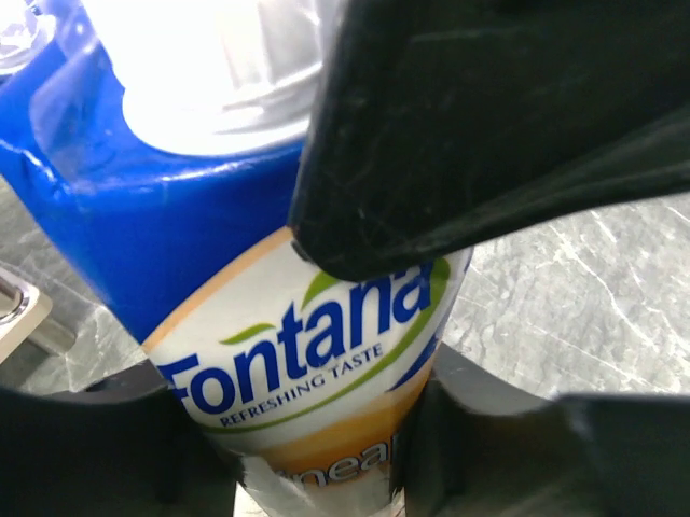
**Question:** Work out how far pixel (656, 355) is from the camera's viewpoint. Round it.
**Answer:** 0.32 meters

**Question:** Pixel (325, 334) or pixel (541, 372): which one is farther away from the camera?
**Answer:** pixel (541, 372)

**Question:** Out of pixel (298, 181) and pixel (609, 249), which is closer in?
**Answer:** pixel (298, 181)

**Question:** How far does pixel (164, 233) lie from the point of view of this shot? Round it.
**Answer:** 0.05 meters

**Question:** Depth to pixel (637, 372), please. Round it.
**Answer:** 0.31 meters

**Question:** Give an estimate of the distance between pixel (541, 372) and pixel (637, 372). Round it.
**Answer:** 0.07 meters

